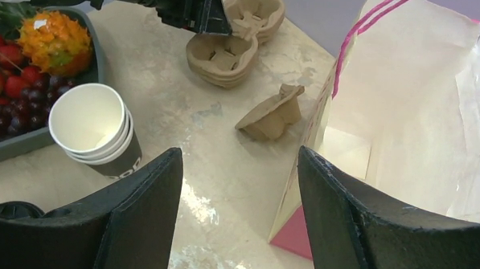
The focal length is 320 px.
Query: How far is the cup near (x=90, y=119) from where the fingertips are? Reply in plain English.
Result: It's 28.2 centimeters.
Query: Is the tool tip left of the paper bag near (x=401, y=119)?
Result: Yes
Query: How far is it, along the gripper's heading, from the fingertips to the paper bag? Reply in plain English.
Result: 16.8 centimeters ahead.
